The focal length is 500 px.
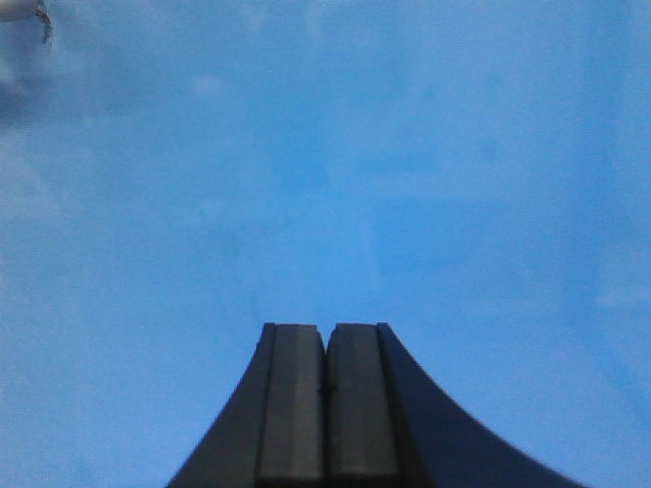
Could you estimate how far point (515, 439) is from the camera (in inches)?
11.83

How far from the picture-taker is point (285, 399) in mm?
84

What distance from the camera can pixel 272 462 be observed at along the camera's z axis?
0.071 metres

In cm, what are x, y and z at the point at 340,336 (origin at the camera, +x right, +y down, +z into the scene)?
(0.3, 2.2, 10.1)

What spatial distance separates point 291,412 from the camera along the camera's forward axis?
8.1cm

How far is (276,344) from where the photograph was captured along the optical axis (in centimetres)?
9.8

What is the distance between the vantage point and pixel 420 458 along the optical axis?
6.6 centimetres

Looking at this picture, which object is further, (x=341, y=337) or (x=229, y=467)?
(x=341, y=337)

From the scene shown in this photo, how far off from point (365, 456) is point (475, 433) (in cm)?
1.7

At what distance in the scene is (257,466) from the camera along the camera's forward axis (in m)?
0.070

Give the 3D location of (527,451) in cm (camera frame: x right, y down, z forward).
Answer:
(12.0, 13.4, 30.1)

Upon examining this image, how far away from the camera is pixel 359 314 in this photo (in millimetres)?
288

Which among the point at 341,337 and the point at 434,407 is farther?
the point at 341,337

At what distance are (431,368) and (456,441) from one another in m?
0.237

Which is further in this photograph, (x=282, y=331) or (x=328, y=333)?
(x=328, y=333)

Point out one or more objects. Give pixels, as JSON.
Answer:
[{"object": "glossy blue door panel", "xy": [336, 163]}]

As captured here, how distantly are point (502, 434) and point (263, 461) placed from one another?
0.270 metres
